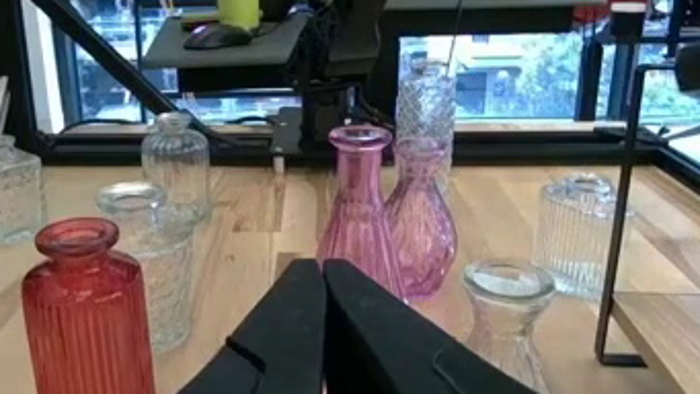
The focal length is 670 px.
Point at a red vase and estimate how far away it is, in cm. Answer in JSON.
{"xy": [81, 290], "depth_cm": 27.4}
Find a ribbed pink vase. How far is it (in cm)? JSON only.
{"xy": [356, 241], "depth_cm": 38.4}
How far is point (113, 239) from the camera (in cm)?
28.6
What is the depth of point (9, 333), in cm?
44.9
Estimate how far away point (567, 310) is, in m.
0.458
